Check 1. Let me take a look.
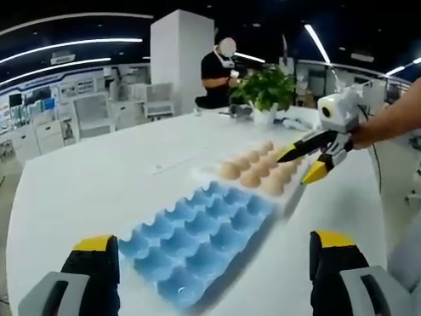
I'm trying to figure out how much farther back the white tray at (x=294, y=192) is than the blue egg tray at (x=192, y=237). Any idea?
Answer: about 3.6 inches
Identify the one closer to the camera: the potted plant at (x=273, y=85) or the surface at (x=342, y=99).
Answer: the surface at (x=342, y=99)
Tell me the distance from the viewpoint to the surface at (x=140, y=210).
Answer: about 13.0 inches
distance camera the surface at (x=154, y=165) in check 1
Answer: about 20.1 inches
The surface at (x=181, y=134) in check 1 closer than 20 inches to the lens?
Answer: no
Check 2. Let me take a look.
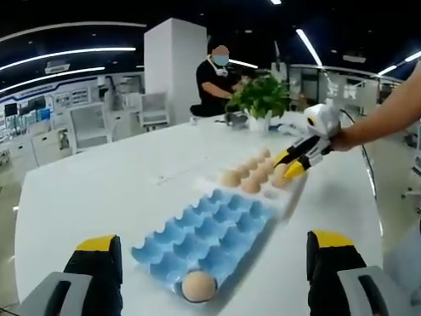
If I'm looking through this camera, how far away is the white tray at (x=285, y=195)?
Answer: about 14.1 inches
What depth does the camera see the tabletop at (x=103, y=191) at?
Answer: about 17.4 inches
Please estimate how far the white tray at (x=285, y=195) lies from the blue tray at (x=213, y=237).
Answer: about 7.3 inches
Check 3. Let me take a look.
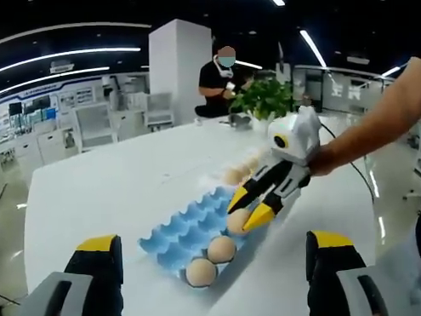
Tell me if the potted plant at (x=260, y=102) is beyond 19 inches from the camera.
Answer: yes
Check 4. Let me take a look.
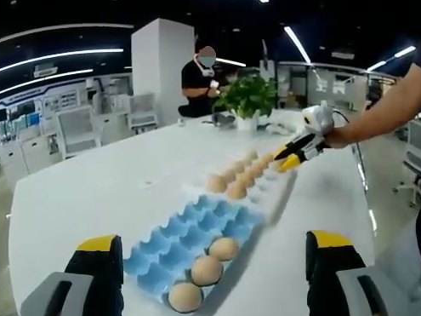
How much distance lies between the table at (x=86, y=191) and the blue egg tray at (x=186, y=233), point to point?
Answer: about 15.2 inches
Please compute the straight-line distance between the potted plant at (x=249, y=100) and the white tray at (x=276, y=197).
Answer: about 25.3 inches
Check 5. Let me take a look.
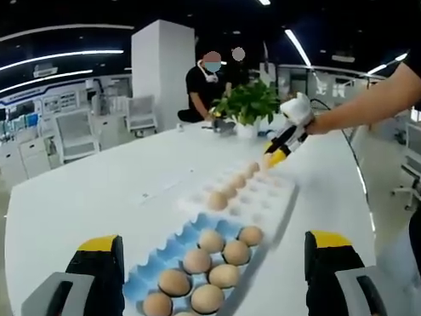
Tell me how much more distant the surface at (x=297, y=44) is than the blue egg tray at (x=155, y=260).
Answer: about 139.3 inches
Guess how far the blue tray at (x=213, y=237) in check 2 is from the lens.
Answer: about 10.4 inches
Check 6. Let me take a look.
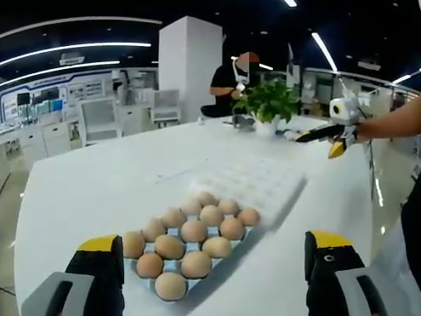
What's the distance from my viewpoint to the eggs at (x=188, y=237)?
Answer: about 10.3 inches
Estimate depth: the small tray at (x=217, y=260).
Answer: about 9.0 inches
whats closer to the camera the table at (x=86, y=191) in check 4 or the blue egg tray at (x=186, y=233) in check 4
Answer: the blue egg tray
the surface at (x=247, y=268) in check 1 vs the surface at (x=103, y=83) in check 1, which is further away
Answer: the surface at (x=103, y=83) in check 1
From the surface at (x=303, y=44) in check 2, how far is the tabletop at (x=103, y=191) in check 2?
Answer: about 231.2 inches
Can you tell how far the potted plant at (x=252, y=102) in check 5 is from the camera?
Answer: about 34.0 inches
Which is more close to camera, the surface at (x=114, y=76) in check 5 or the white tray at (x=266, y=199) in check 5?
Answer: the white tray at (x=266, y=199) in check 5
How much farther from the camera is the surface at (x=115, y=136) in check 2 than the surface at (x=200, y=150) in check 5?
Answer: 55.0 inches
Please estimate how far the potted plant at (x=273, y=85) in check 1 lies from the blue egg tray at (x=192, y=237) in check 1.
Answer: about 33.5 inches
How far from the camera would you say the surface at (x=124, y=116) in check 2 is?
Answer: about 94.6 inches
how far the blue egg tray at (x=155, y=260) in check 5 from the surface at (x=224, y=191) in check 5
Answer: about 8.7 inches
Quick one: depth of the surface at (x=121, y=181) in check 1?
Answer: about 16.9 inches
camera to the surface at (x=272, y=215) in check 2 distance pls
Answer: about 12.2 inches
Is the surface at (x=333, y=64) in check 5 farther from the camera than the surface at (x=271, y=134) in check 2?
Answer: yes
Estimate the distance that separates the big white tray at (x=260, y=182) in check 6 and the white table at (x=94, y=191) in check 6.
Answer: about 18.2 inches
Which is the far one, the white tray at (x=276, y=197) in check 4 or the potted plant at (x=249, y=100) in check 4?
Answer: the potted plant
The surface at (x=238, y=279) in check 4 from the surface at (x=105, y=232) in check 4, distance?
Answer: about 10.8 inches
